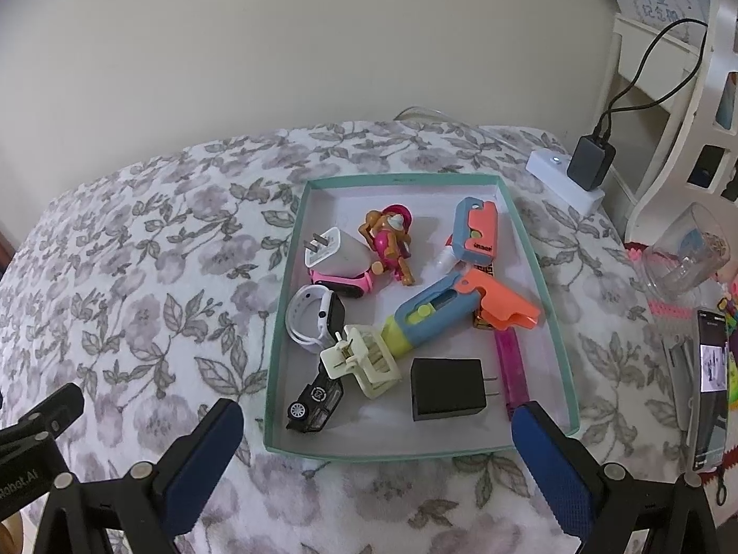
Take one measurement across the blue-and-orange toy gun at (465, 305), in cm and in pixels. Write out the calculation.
Physical size ≈ 11.0 cm
Endpoints: (385, 323), (517, 294)
Size in the image = √((517 - 385)² + (323 - 294)²) = 135 px
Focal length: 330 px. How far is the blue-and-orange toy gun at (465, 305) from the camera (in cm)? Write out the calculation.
Depth = focal length × physical size / size in the image = 330 × 11.0 / 135 = 26.9 cm
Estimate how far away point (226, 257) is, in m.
0.339
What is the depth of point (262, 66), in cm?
42.5
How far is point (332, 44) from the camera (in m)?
0.400
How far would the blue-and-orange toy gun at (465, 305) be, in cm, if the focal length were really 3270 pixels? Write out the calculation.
Depth = focal length × physical size / size in the image = 3270 × 11.0 / 135 = 266.4 cm
